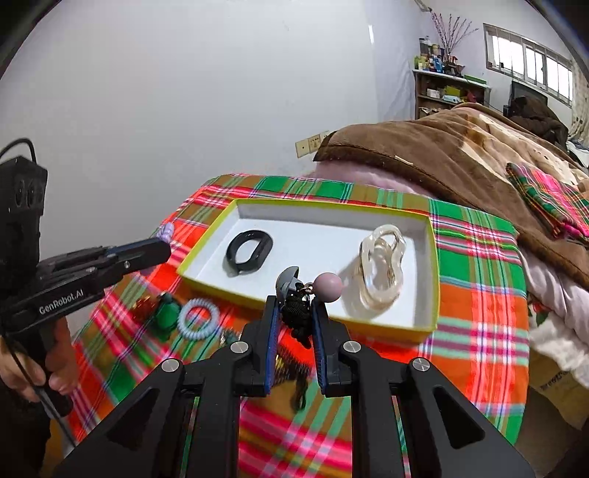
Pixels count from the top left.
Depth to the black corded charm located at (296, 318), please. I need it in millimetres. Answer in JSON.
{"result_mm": 110}
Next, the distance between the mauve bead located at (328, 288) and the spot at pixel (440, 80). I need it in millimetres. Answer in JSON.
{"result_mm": 2414}
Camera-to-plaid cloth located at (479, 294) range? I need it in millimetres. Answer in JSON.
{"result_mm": 184}
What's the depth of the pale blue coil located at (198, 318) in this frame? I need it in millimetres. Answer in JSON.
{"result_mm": 236}
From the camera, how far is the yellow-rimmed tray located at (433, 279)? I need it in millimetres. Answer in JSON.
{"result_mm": 191}
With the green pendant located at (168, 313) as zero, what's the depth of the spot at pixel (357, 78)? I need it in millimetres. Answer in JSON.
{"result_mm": 871}
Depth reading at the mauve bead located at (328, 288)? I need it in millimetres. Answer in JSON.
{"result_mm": 116}
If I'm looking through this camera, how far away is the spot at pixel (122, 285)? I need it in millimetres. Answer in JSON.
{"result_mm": 292}
